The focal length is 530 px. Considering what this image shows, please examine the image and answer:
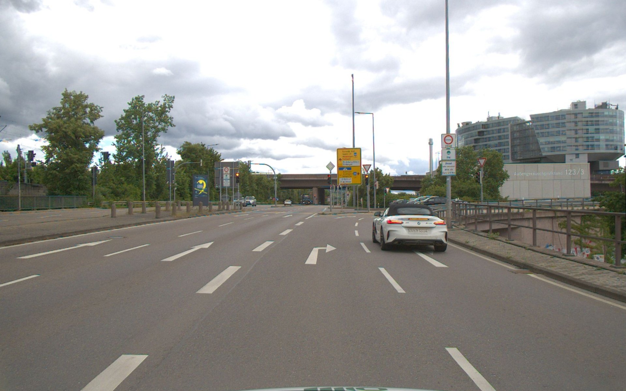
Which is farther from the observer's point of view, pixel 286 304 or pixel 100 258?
pixel 100 258

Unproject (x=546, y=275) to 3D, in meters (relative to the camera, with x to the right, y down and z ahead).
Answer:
(4.62, 1.61, 10.66)

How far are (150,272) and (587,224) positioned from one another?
48.6m

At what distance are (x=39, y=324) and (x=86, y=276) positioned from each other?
145 inches

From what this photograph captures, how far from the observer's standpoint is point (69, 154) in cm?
4636

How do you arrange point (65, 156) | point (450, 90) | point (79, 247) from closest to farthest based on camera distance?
point (79, 247) < point (450, 90) < point (65, 156)

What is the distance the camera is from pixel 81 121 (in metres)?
47.6

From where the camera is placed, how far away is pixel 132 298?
7734 millimetres

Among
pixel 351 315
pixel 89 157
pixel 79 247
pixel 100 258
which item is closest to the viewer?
pixel 351 315

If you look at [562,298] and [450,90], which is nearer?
[562,298]

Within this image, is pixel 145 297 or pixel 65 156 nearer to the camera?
pixel 145 297

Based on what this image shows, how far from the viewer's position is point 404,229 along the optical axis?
558 inches

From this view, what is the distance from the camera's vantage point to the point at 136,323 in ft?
20.4

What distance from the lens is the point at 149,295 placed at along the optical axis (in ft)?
26.1

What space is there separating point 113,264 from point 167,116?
5977 cm

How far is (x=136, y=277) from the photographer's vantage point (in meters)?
9.64

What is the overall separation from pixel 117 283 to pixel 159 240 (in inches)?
332

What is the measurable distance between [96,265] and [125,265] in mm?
563

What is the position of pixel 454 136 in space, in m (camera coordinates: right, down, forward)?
(5.74, -2.26, 22.23)

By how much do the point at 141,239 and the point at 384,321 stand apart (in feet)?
40.4

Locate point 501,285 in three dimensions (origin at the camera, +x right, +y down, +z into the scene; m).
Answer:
(3.24, 1.57, 9.30)

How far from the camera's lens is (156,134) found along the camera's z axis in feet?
222

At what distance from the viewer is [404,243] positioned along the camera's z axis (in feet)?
46.9
